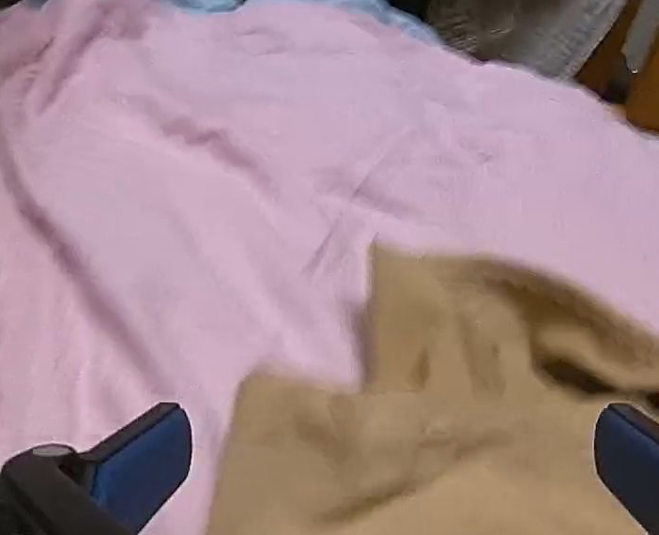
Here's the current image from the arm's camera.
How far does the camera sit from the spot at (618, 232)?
Approximately 16.6in
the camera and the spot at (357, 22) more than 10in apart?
Yes
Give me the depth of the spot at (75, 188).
Approximately 12.9in
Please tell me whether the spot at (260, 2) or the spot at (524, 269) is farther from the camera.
The spot at (260, 2)
